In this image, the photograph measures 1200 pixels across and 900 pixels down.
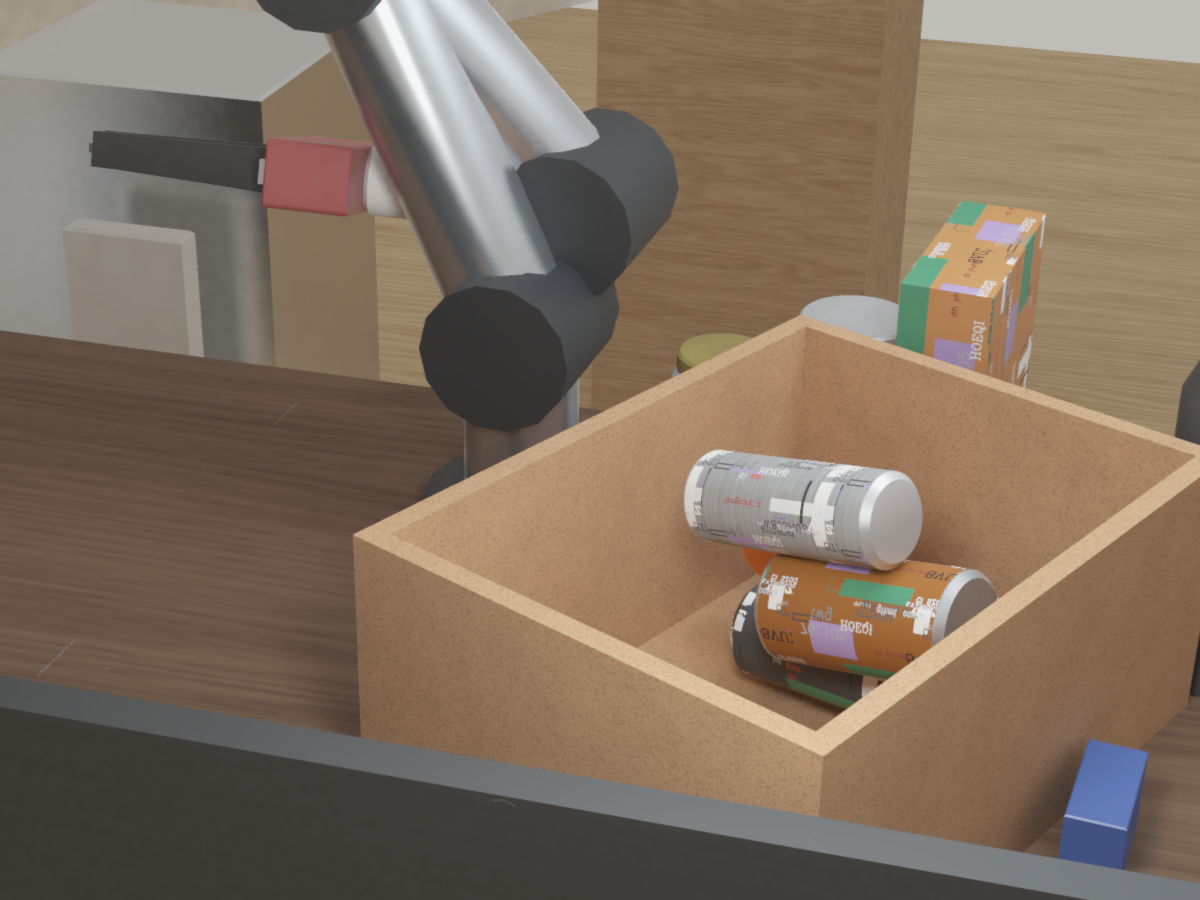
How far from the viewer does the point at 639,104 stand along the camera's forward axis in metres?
3.228

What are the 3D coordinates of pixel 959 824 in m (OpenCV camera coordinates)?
(0.182, 0.190, 1.082)

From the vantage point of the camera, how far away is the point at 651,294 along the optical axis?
11.021ft

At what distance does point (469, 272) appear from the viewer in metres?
1.356

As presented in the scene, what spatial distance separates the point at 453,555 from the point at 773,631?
0.181m

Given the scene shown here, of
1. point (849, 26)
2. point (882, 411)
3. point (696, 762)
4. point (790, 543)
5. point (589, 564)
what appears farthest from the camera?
point (849, 26)

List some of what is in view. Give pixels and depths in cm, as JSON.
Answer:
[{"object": "can", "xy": [804, 508], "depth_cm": 114.0}]

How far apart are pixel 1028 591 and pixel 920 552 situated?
29.7 cm

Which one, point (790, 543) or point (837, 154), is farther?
point (837, 154)

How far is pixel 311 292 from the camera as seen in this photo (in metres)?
2.613

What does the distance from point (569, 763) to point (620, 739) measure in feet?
0.143

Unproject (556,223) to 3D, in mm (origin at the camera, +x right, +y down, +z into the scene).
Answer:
(-28, -147, 1383)

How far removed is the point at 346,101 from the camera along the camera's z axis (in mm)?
2642

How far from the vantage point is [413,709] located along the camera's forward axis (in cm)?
113.2

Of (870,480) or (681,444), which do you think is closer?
(870,480)

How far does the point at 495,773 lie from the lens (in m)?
0.785

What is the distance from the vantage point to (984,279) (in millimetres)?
1350

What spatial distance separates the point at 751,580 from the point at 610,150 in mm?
298
